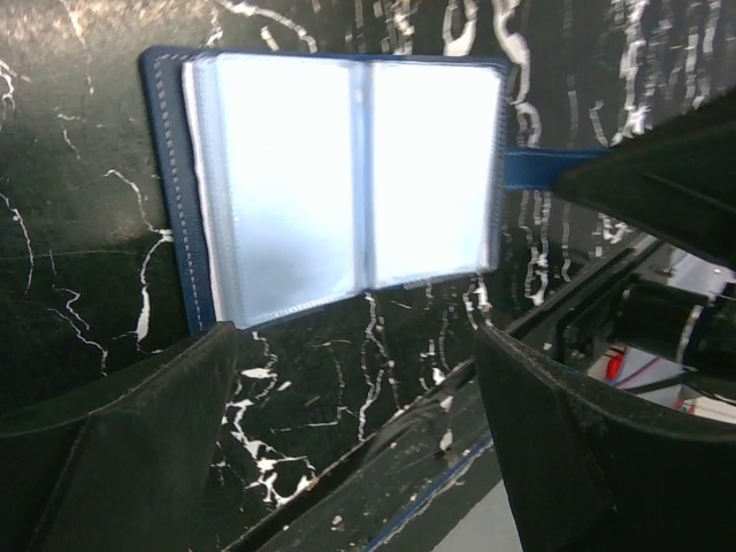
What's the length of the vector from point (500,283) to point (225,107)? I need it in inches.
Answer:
I'd say 8.0 in.
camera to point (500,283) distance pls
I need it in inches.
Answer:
Depth: 11.4 in.
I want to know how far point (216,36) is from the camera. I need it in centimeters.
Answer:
Maybe 15.0 cm.
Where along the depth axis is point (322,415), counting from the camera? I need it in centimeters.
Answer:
Approximately 22.5 cm.
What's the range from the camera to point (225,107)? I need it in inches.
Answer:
It's roughly 6.0 in from the lens.
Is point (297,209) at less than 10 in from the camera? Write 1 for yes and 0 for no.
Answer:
1
